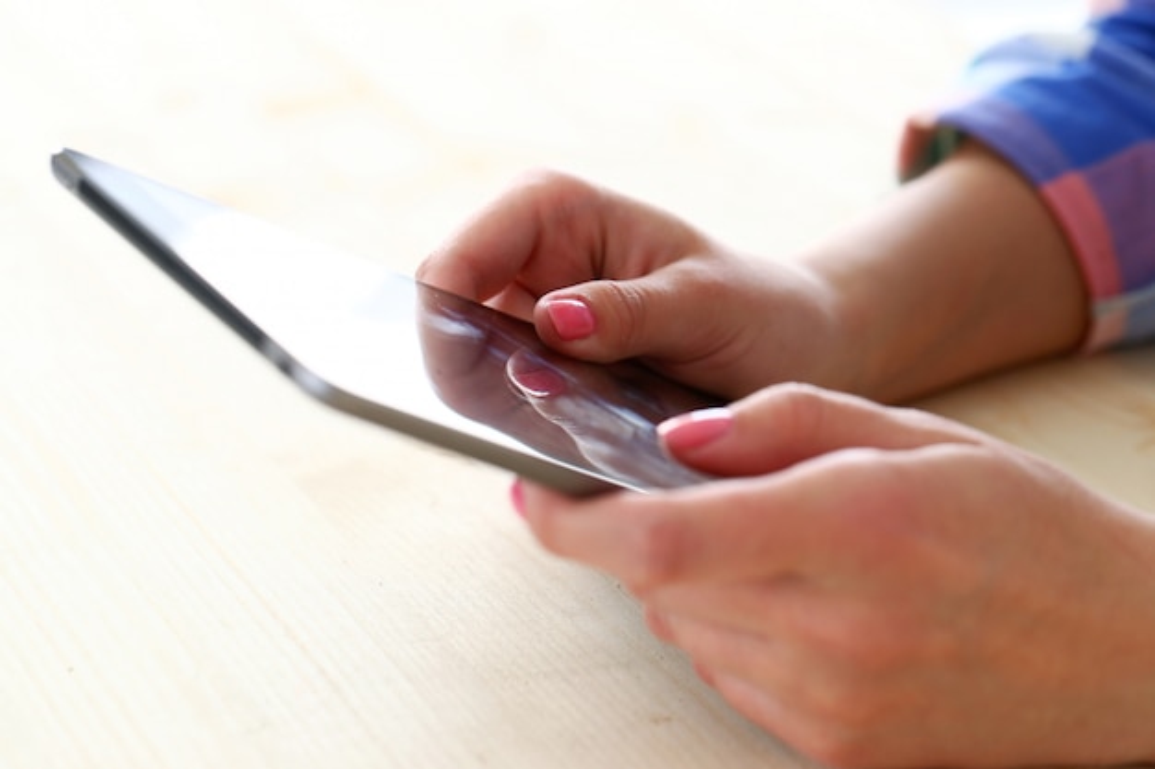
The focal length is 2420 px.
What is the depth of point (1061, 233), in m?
0.698
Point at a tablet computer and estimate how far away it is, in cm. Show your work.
Pixel: (401, 343)
Endpoints: (52, 166), (705, 476)
Apparent size = √((705 - 52)² + (476 - 166)²) = 723 px
Actual size ≈ 15.5 cm
Depth = focal length · actual size / apparent size = 2420 · 15.5 / 723 = 51.9 cm
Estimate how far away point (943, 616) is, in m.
0.491
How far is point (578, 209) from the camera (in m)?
0.621
